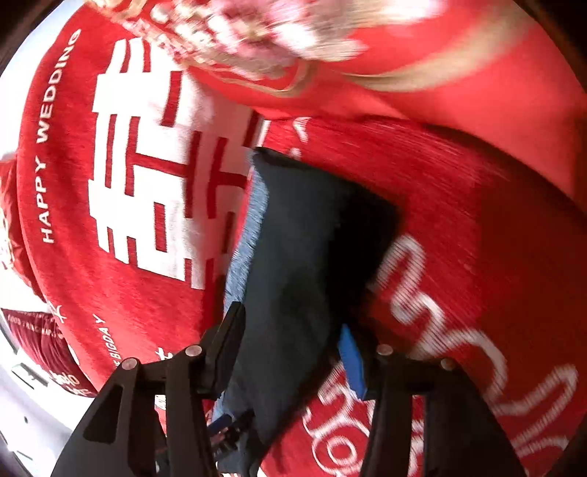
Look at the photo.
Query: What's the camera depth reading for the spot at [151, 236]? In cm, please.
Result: 30.6 cm
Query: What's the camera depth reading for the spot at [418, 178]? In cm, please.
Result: 8.6 cm
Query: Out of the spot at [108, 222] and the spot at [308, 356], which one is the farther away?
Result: the spot at [108, 222]
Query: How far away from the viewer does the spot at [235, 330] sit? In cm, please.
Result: 9.7 cm
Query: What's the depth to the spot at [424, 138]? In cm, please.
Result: 8.1 cm
